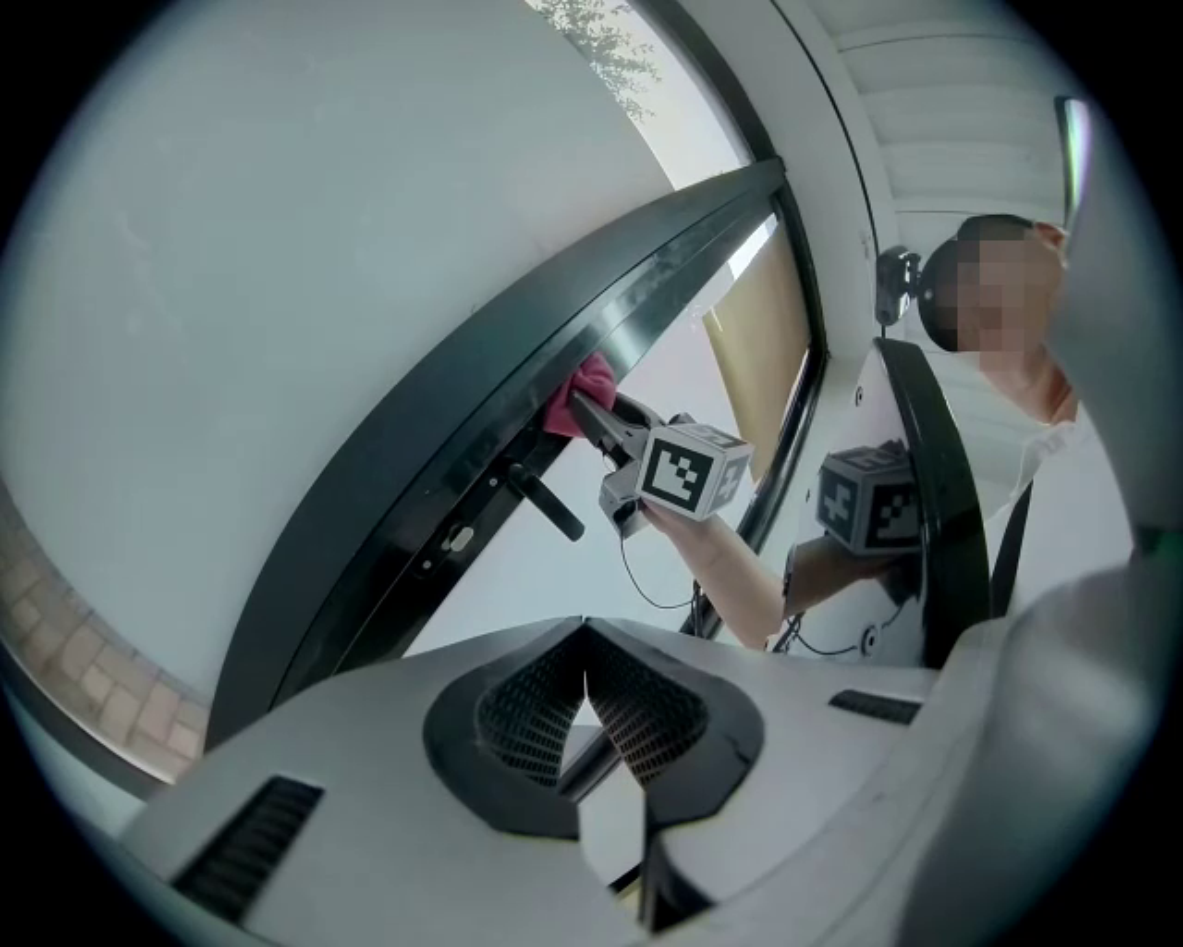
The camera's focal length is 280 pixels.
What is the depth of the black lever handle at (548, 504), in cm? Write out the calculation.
Physical size ≈ 10.5 cm
Edge pixels: (511, 467), (580, 537)
Size in pixels = sqrt((580 - 511)^2 + (537 - 467)^2) = 98 px
Depth = focal length * physical size / size in pixels = 280 * 10.5 / 98 = 30.0 cm
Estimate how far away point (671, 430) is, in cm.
21.7
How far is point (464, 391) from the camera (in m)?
0.232
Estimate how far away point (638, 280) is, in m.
0.331
